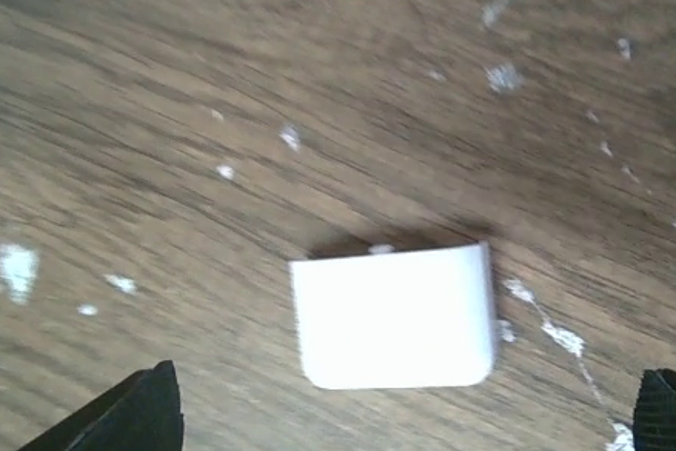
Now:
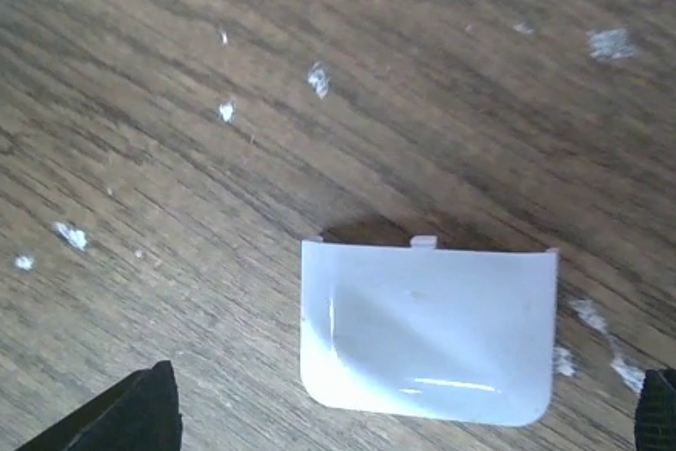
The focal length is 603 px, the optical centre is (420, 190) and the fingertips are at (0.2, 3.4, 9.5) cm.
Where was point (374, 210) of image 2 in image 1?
[345, 231]
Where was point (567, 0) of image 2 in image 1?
[466, 49]
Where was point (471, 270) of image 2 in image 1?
[420, 266]
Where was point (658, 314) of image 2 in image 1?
[572, 283]
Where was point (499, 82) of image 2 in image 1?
[425, 119]
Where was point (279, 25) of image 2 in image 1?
[256, 99]
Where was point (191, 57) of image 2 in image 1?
[194, 133]
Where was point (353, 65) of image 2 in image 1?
[314, 121]
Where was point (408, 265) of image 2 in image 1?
[370, 269]
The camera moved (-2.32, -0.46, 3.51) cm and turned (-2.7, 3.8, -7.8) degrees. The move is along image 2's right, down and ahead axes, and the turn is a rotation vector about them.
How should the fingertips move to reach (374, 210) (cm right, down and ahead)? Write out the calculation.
In image 1: (345, 231)
Lens distortion: small
Corrected for the turn = (345, 231) rotated by (2.7, -3.8, 7.8) degrees = (301, 190)
Parallax in x = 301 - 374 = -73 px
Pixels from centre = 301 - 420 = -119 px
Depth = (focal length · move right - pixels from centre · move ahead) / parallax = (603 · (-2.32) - (-119) · 3.51) / (-73) = (-1398.96 - (-417.69)) / (-73) = -981.27 / (-73) = 13.4 cm
Right of the camera = (x - centre x) · depth / focal length = (374 - 420) · 13.4 / 603 = -1.0 cm
Down from the camera = (y - centre y) · depth / focal length = (210 - 190) · 13.4 / 603 = 0.4 cm
Offset = (right, down, depth) - fingertips = (-1.0, 0.4, 13.4) - (0.2, 3.4, 9.5) = (-1.2, -3.0, 3.9) cm
Between the fingers? no
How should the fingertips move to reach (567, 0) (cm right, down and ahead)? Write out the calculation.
In image 1: (466, 49)
Lens distortion: small
Corrected for the turn = (466, 49) rotated by (2.7, -3.8, 7.8) degrees = (447, 24)
Parallax in x = 447 - 567 = -120 px
Pixels from centre = 447 - 420 = 27 px
Depth = (focal length · move right - pixels from centre · move ahead) / parallax = (603 · (-2.32) - 27 · 3.51) / (-120) = (-1398.96 - 94.77) / (-120) = -1493.73 / (-120) = 12.4 cm
Right of the camera = (x - centre x) · depth / focal length = (567 - 420) · 12.4 / 603 = 3.0 cm
Down from the camera = (y - centre y) · depth / focal length = (0 - 190) · 12.4 / 603 = -3.9 cm
Offset = (right, down, depth) - fingertips = (3.0, -3.9, 12.4) - (0.2, 3.4, 9.5) = (2.8, -7.3, 2.9) cm
Between the fingers? no
